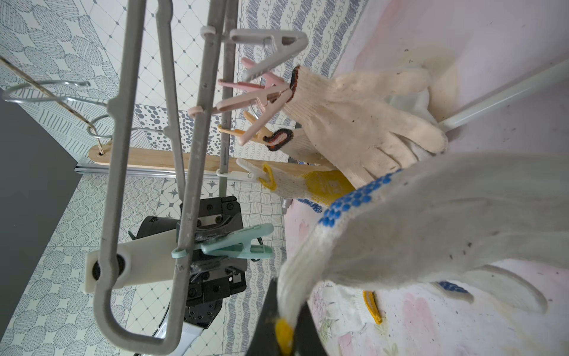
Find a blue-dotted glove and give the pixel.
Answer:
(431,215)

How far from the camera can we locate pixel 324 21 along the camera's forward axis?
48.2 cm

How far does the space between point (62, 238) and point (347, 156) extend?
1.090m

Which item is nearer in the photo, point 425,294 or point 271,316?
point 271,316

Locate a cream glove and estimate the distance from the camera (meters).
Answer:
(354, 117), 0.238 meters

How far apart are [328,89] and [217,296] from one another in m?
0.234

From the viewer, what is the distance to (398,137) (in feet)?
0.841

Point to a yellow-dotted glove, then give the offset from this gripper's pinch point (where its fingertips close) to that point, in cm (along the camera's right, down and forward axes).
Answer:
(307, 184), offset (3.6, -3.7, 18.9)

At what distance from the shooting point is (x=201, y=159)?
148mm

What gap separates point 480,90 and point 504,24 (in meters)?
0.058

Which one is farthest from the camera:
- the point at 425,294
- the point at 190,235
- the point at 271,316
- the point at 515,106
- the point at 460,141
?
the point at 425,294

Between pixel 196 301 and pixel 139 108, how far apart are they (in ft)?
2.278

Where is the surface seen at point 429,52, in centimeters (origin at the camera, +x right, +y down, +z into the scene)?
(20.6, -15.8, 27.7)

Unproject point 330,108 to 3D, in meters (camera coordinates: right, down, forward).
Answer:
(0.055, -0.069, 0.224)

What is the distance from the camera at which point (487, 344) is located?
0.196 meters

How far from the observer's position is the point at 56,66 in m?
0.540

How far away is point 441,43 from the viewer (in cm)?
26.0

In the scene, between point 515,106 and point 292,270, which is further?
point 515,106

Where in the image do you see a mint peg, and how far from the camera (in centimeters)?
[237,244], 16.5 centimeters

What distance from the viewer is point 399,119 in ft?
0.790

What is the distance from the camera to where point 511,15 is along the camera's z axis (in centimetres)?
19.3
